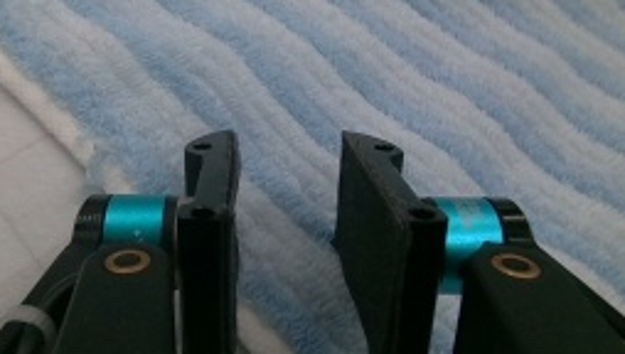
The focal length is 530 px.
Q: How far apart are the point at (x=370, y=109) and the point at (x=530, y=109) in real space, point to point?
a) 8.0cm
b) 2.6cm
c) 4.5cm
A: c) 4.5cm
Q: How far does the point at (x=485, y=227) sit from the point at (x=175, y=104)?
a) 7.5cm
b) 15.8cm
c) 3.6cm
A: a) 7.5cm
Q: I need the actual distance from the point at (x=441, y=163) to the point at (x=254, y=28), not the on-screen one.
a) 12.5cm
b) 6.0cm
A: b) 6.0cm
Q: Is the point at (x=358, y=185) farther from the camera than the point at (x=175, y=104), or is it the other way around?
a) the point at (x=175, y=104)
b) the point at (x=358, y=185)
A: a) the point at (x=175, y=104)
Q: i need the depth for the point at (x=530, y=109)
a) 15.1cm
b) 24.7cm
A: a) 15.1cm
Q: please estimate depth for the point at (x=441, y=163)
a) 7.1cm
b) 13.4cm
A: b) 13.4cm
